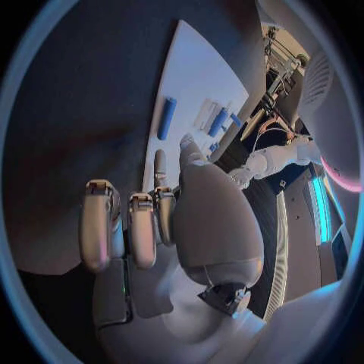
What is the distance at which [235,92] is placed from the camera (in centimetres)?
21.0

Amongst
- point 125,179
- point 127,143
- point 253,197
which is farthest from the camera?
point 253,197

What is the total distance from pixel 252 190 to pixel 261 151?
1.58 meters

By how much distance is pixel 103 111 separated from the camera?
0.244 ft

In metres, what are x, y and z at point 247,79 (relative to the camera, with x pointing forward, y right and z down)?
(0.203, 0.198, -0.238)

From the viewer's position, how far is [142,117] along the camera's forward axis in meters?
0.12

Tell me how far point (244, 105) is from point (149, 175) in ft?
1.47

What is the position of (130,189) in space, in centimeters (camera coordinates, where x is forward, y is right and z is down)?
(20.2, -10.5, 1.5)

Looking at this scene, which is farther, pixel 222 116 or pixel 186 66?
pixel 222 116

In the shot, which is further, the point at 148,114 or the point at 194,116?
the point at 194,116

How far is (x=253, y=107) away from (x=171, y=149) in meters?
0.64

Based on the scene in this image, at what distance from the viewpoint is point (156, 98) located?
108mm

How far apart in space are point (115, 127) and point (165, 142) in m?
0.10

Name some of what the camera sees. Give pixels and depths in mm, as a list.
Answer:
- slim blue bar (166,117): 117 mm

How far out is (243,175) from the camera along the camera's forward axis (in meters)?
0.40

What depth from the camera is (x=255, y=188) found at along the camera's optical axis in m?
1.69

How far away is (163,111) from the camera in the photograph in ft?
0.38

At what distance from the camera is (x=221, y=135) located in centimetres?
38.1
